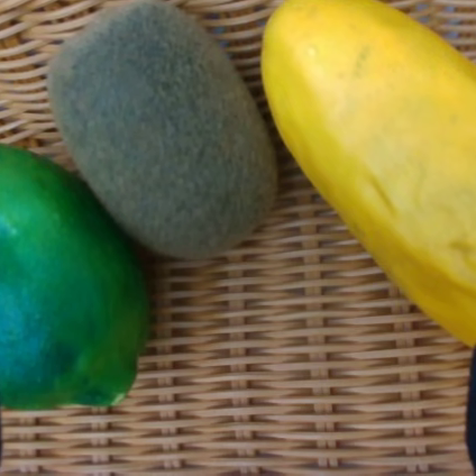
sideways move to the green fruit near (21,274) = left: 50 millimetres
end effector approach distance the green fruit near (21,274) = 60 millimetres
